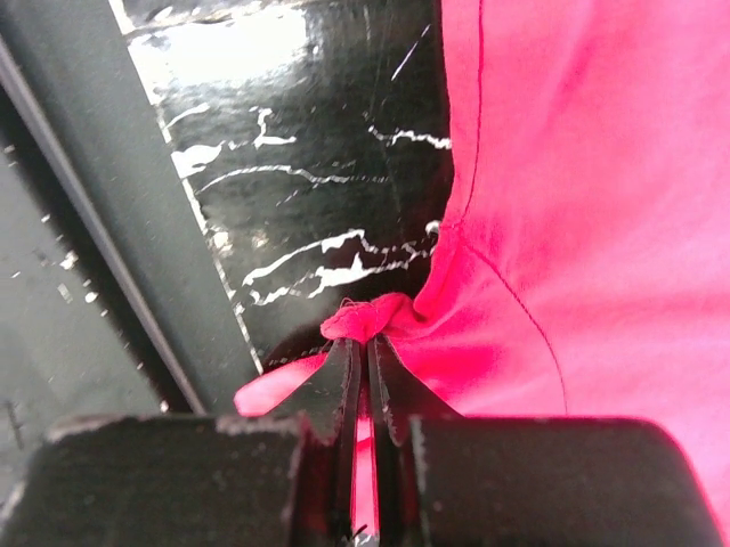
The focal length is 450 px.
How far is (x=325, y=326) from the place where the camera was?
15.1cm

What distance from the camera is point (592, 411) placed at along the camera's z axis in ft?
0.615

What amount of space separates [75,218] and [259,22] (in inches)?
3.24

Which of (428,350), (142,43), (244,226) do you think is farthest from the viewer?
(428,350)

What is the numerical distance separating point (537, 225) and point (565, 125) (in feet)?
0.099

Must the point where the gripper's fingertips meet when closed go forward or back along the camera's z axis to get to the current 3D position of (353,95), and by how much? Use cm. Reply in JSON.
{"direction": "back", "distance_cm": 3.2}

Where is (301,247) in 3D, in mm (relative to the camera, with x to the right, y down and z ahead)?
(-22, -10, 143)

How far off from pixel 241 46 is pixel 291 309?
8.3 cm

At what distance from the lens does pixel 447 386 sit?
16.5 cm

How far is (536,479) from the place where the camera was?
0.102ft

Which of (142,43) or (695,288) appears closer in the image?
(142,43)

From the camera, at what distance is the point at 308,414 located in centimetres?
7.8

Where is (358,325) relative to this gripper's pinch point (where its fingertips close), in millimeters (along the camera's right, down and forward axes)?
(-2, -5, -8)

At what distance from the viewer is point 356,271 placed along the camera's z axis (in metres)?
0.149

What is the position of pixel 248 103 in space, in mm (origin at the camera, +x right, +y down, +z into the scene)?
(-32, -46, 117)

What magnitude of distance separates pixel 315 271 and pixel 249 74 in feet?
0.204

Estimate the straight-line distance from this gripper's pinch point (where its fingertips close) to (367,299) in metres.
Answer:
0.014

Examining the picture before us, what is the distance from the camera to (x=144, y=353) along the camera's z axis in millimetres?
169

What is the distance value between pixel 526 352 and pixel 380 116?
3.98 inches

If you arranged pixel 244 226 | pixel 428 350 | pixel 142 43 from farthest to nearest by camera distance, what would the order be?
pixel 428 350, pixel 244 226, pixel 142 43

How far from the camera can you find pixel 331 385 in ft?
0.304

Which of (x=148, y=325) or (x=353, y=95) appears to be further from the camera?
(x=148, y=325)

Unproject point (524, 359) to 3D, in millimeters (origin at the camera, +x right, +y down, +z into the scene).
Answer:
(58, 30, 167)

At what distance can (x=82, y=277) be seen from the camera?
0.146 metres

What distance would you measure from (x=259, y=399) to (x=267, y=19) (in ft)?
0.399

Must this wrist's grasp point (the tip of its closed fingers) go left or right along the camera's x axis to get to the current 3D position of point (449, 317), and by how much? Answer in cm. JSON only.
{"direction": "right", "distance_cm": 2.9}

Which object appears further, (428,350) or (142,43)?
(428,350)
